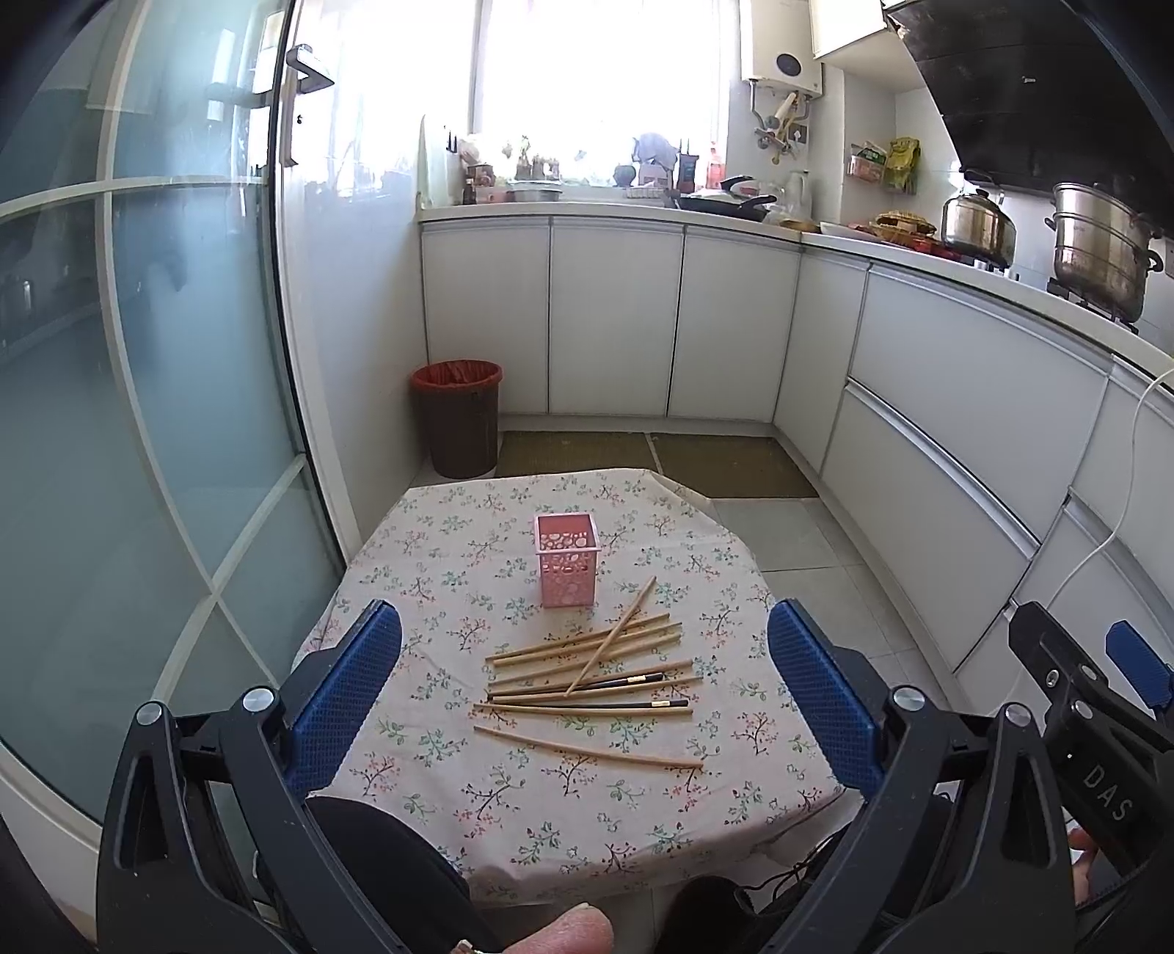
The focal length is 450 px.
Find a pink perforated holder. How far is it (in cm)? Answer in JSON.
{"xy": [566, 559], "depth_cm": 53.2}
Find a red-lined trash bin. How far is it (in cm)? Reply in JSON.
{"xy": [457, 415], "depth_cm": 119.1}
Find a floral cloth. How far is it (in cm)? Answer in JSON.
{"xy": [439, 733], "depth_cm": 40.6}
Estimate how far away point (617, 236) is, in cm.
119.9
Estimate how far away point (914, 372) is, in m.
0.778
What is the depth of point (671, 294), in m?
1.298
